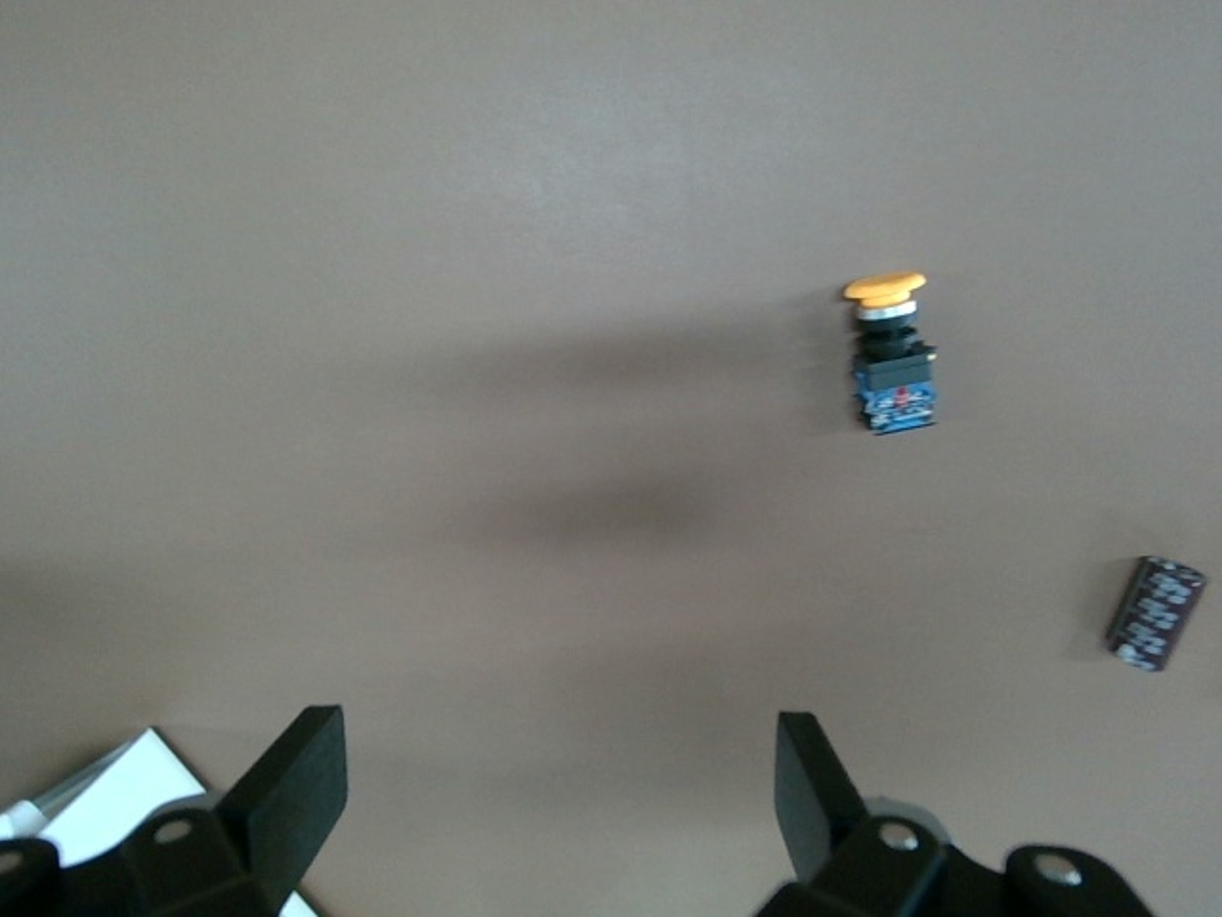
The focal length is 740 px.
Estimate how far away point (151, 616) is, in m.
0.465
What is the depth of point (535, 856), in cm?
51.1
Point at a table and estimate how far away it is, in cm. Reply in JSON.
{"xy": [560, 784], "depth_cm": 49.4}
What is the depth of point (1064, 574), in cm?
44.3
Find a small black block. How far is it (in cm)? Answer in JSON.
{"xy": [1154, 612], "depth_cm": 42.3}
